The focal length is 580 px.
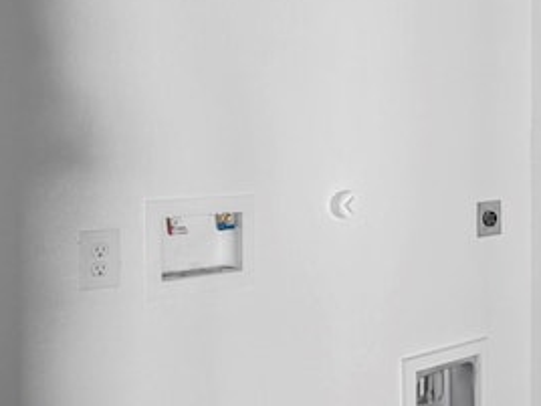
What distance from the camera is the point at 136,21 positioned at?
118 cm

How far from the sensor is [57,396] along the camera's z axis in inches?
47.6

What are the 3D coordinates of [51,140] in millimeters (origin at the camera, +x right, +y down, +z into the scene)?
(-393, -122, 1157)

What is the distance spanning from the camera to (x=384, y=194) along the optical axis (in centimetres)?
147

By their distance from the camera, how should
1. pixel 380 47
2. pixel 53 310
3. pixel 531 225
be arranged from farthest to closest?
pixel 531 225
pixel 380 47
pixel 53 310

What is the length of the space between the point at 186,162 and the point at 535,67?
109cm

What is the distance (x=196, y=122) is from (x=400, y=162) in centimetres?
54

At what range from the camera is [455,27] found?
1513 mm

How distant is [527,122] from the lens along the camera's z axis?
5.47ft

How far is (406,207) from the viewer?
4.91ft

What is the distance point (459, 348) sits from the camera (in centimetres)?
161

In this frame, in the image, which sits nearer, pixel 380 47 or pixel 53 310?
pixel 53 310

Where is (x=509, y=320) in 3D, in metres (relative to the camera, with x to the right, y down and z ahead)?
(0.72, 0.35, 1.70)

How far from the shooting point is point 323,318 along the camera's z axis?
1427 millimetres

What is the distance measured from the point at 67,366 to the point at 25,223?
0.92 ft

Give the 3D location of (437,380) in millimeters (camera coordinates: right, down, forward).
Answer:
(477, 496, 1652)

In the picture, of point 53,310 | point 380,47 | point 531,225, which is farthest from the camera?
point 531,225

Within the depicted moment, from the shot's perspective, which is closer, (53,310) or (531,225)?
(53,310)

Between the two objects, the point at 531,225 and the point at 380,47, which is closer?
the point at 380,47

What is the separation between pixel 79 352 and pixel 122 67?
55cm

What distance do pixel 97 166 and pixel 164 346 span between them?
0.39m

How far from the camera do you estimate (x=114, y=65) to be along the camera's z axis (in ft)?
3.85

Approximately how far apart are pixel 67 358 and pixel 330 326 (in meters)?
0.56
